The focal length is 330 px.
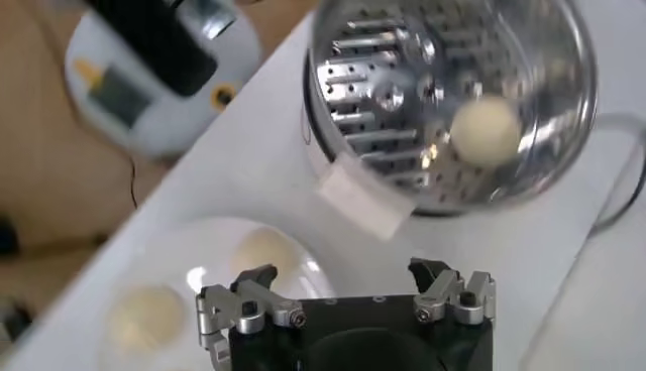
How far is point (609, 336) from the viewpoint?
527mm

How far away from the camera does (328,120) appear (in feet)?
1.03

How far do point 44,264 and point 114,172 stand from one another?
36.4 cm

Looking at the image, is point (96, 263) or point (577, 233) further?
point (577, 233)

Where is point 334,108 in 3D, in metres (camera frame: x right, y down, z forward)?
(0.010, -0.092, 0.367)

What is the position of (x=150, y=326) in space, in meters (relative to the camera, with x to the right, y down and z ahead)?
(-0.231, 0.177, 0.434)

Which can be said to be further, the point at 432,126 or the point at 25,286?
the point at 25,286

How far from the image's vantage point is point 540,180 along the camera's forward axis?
1.048 ft

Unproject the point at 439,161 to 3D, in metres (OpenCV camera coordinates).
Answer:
(0.129, -0.034, 0.378)

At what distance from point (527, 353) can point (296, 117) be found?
516 millimetres

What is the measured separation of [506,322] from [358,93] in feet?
1.40

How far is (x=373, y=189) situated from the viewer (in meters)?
0.31

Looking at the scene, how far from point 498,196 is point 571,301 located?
342mm

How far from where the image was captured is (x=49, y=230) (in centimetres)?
109.1

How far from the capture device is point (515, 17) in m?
0.39

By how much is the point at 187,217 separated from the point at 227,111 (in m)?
0.17

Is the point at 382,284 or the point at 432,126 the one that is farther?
the point at 382,284

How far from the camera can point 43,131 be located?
112.5 centimetres

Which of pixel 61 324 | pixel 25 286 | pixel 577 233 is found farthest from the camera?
pixel 25 286

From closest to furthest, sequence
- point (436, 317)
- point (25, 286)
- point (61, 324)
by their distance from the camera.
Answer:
point (436, 317) → point (61, 324) → point (25, 286)

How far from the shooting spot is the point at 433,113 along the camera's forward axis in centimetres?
38.5

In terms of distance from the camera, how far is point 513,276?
0.53m

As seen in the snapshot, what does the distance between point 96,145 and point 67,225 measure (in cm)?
28.4
